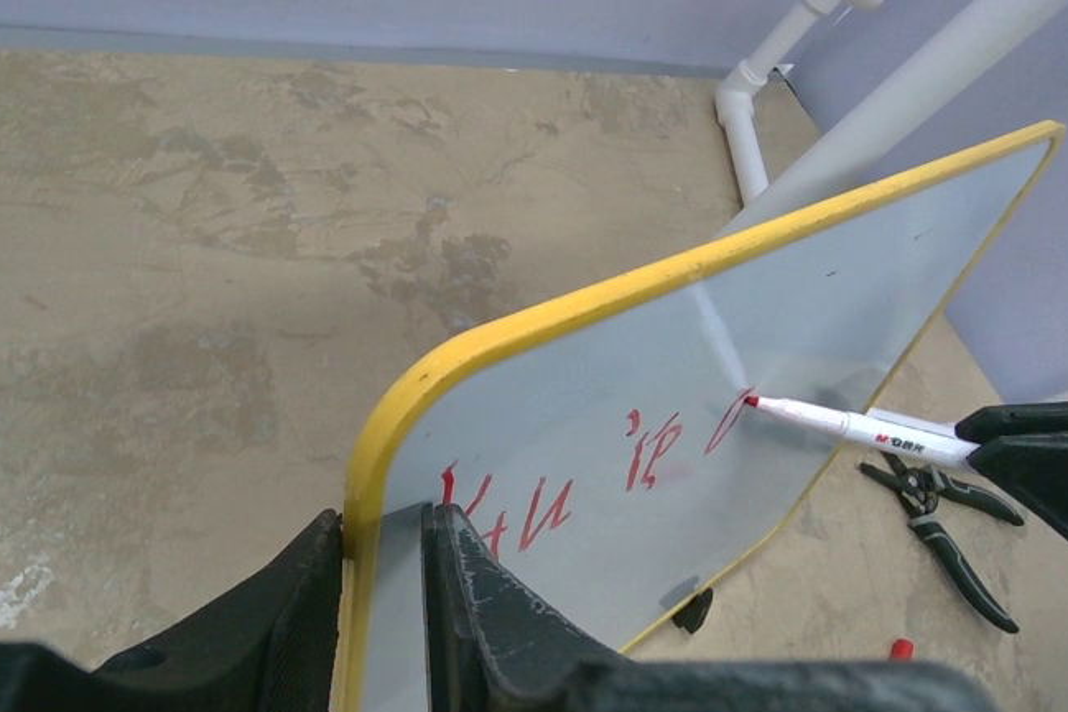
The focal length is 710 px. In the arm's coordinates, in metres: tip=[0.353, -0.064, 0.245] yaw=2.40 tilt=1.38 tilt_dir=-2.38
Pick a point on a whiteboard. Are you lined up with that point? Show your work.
Whiteboard: at (561, 426)
Going straight down, the gripper lands at: (392, 517)
Gap right in the image ≈ 0.039 m
Gap up in the image ≈ 0.024 m
Image right, in the arm's axes = (cos(yaw), sin(yaw)) = (cos(2.40), sin(2.40)) = (-0.737, 0.675)
Image up, in the arm's axes = (-sin(yaw), cos(yaw)) = (-0.675, -0.737)
Move = gap right × image right + gap up × image up = 0.039 × (-0.737, 0.675) + 0.024 × (-0.675, -0.737) = (-0.045, 0.009) m
Target = tip + move = (0.353, -0.064) + (-0.045, 0.009) = (0.308, -0.055) m
Length of the move = √((-0.045)² + 0.009²) = 0.046 m
Lined up (within 0.02 m)? 0.046 ≥ 0.02, so no
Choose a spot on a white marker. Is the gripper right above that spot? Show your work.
White marker: at (892, 436)
Going straight down, the gripper lands at: (392, 517)
Gap right in the image ≈ 0.177 m
Gap up in the image ≈ 0.055 m
Image right, in the arm's axes = (cos(yaw), sin(yaw)) = (cos(2.40), sin(2.40)) = (-0.737, 0.675)
Image up, in the arm's axes = (-sin(yaw), cos(yaw)) = (-0.675, -0.737)
Move = gap right × image right + gap up × image up = 0.177 × (-0.737, 0.675) + 0.055 × (-0.675, -0.737) = (-0.168, 0.079) m
Target = tip + move = (0.353, -0.064) + (-0.168, 0.079) = (0.185, 0.015) m
Length of the move = √((-0.168)² + 0.079²) = 0.186 m
Lined up (within 0.02 m)? 0.186 ≥ 0.02, so no
